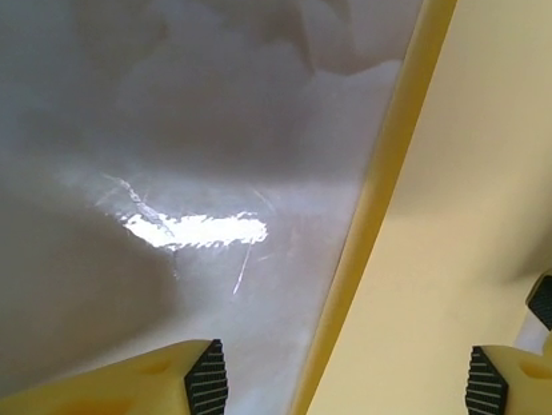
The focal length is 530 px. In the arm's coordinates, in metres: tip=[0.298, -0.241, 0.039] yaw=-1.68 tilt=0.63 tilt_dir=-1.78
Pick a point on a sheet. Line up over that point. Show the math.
Sheet: pixel (512, 159)
Where the gripper would land: (275, 288)
Error right in the image ≈ 0.071 m
Error up in the image ≈ 0.011 m
Image right, in the arm's axes = (cos(yaw), sin(yaw)) = (cos(-1.68), sin(-1.68)) = (-0.109, -0.994)
Image up, in the arm's axes = (-sin(yaw), cos(yaw)) = (0.994, -0.109)
Move = error right * image right + error up * image up = 0.071 * (-0.109, -0.994) + 0.011 * (0.994, -0.109) = (0.003, -0.072) m
Goal = tip + move = (0.298, -0.241) + (0.003, -0.072) = (0.301, -0.313) m
Distance to move = sqrt(0.003^2 + (-0.072)^2) = 0.072 m
Lined up to begin with (within 0.02 m)? 0.072 >= 0.02, so no
